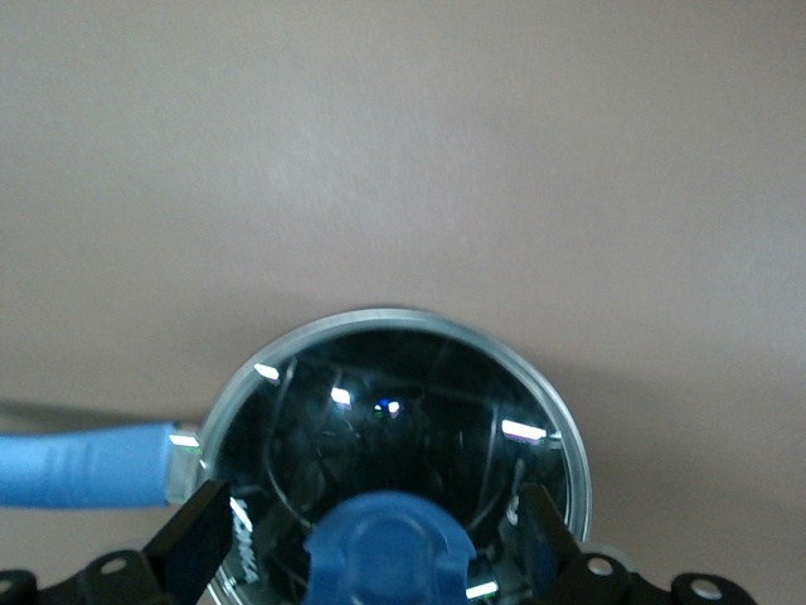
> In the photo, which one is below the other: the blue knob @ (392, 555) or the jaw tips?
the blue knob @ (392, 555)
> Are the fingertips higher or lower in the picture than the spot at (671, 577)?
higher
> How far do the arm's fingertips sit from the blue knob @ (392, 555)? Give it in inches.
0.8 inches
